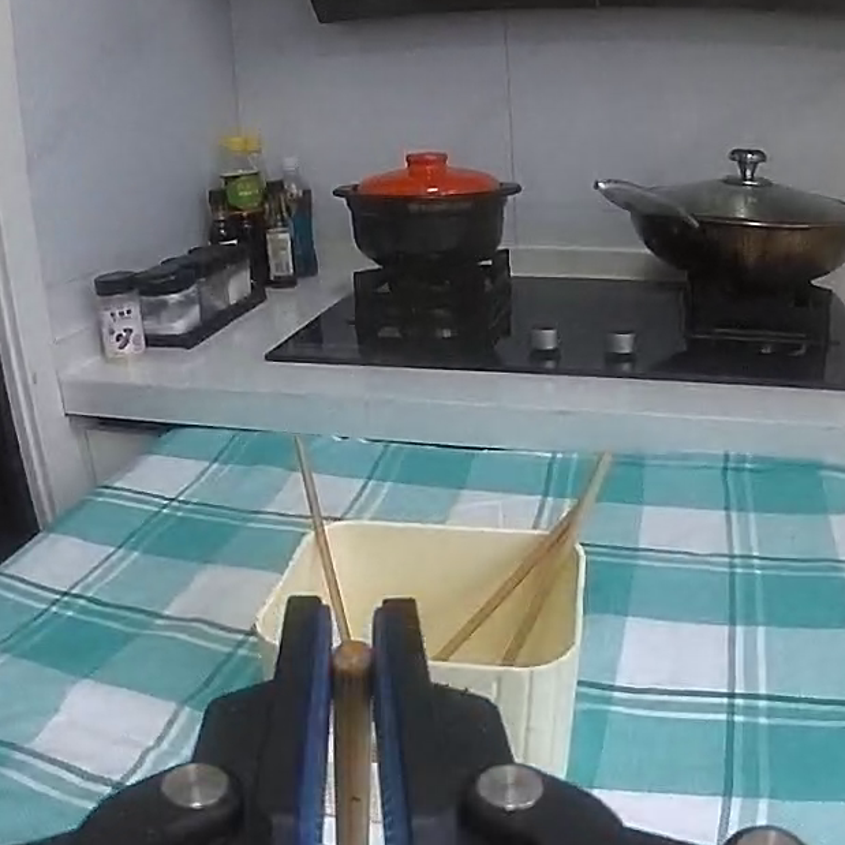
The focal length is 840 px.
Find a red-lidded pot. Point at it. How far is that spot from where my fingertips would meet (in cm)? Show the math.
Where the fingertips would meet: at (353, 628), depth ≈ 12.9 cm
Red-lidded pot: at (432, 213), depth ≈ 103.4 cm
Ahead = object depth - fingertip depth = 103.4 - 12.9 = 90.5 cm
Right of the fingertips ≈ 10.7 cm
Down from the fingertips ≈ -26.7 cm
Total distance = √(ahead² + right² + down²) = √(90.5² + 10.7² + (-26.7)²) = 95.0 cm
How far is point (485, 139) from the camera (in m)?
1.306
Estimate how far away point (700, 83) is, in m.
1.152
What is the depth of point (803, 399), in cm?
78.0
